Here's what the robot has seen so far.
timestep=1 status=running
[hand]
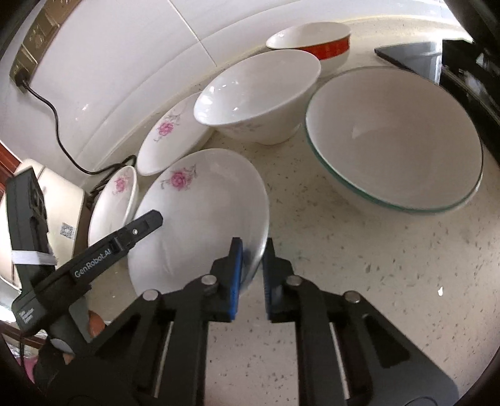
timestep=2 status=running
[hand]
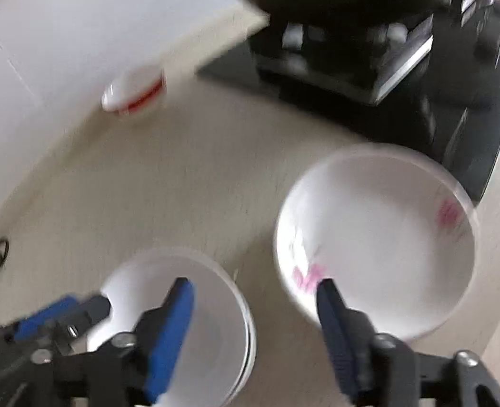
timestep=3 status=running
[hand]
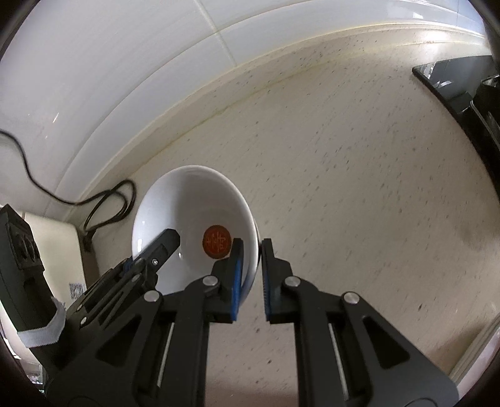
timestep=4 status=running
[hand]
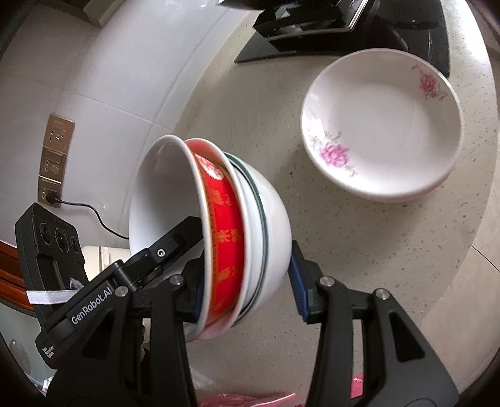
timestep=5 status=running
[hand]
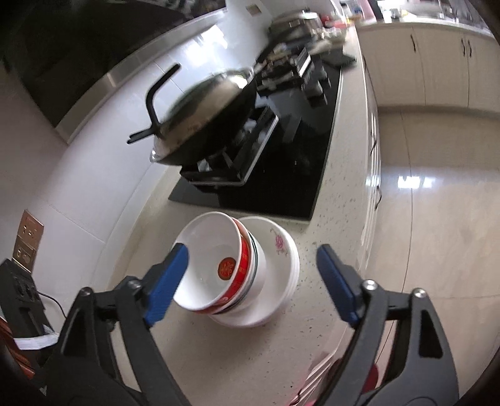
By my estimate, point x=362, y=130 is 26.4cm from the camera.
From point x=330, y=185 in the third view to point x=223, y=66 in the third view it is 16.1cm.
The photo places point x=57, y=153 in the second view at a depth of 38.7cm.
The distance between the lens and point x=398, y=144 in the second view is 26.1cm.
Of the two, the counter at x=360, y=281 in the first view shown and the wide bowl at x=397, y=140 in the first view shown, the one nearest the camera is the counter.
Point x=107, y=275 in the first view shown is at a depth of 21.9cm.
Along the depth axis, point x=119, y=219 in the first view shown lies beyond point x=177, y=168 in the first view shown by 8.2cm.
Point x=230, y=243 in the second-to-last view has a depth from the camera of 7.8cm.
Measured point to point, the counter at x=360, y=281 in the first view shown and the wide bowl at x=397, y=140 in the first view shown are 12.2cm apart.
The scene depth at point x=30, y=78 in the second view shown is 30.9cm.
